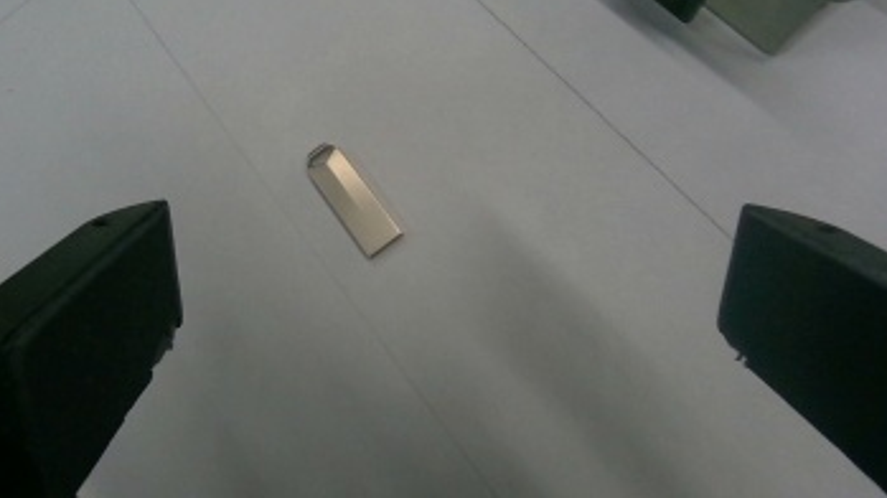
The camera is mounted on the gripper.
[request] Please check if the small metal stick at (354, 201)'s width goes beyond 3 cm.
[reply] no
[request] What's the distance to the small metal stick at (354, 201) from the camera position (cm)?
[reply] 17 cm, roughly.
